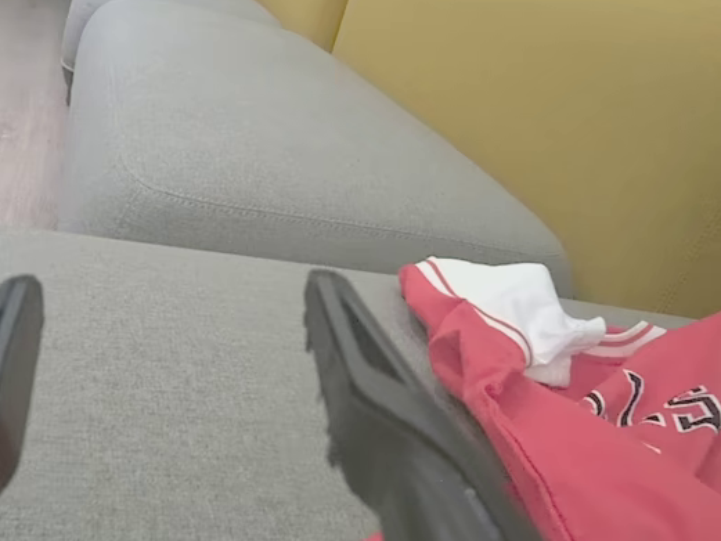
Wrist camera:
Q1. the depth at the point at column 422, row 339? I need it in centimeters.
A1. 44.0 centimeters

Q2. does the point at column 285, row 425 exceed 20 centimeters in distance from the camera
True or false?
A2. true

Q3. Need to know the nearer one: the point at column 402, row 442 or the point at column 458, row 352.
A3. the point at column 402, row 442

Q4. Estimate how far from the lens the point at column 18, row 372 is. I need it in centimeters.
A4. 8.2 centimeters

